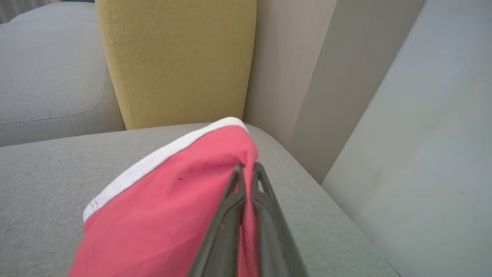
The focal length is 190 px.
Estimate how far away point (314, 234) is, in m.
0.23
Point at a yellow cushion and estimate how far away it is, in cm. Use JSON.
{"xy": [178, 42], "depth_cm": 34.8}
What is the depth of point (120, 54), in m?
0.34
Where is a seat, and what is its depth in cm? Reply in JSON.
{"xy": [59, 171], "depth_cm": 23.1}
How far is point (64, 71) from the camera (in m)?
0.50
